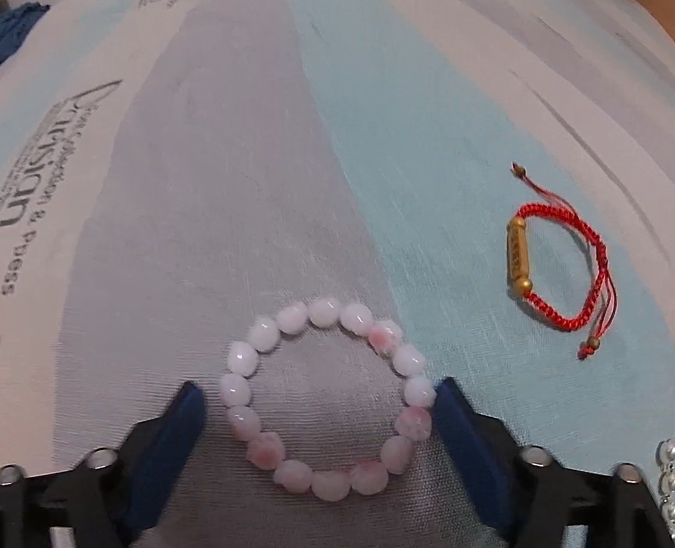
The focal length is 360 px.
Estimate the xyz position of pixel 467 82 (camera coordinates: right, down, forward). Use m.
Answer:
(0.109, -0.159, 0.255)

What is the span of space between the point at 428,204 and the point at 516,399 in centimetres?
9.8

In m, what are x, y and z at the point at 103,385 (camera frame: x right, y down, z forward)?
(-0.092, 0.043, 0.115)

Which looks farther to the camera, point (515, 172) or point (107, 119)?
point (107, 119)

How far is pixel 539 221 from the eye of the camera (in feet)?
0.532

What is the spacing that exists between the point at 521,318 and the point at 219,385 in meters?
0.120

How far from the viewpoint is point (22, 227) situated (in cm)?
16.7

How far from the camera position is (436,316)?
136mm

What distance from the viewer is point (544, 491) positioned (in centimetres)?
5.7

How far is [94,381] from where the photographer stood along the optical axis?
0.380ft

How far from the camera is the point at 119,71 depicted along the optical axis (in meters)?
0.295

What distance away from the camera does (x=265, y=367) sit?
0.404 feet

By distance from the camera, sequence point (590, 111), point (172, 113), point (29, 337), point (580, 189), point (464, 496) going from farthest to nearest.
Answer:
1. point (590, 111)
2. point (172, 113)
3. point (580, 189)
4. point (29, 337)
5. point (464, 496)

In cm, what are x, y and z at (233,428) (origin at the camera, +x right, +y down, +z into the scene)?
(-3.4, 5.1, 10.7)

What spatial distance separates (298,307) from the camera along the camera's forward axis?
13.4 centimetres

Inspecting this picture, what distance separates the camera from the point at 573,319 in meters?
0.131

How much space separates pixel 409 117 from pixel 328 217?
10.6 cm

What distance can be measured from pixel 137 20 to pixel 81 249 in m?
0.521

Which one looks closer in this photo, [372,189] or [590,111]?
[372,189]

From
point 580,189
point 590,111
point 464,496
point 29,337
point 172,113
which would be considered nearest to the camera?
point 464,496

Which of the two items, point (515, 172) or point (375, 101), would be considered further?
point (375, 101)

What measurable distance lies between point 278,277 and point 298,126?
11.2 centimetres

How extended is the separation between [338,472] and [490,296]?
0.092m
